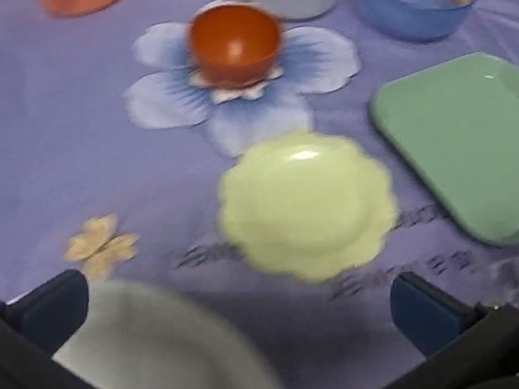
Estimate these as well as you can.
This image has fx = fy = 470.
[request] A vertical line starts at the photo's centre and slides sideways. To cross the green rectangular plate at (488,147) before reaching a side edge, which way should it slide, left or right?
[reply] right
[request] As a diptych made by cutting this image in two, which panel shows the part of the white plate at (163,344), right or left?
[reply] left
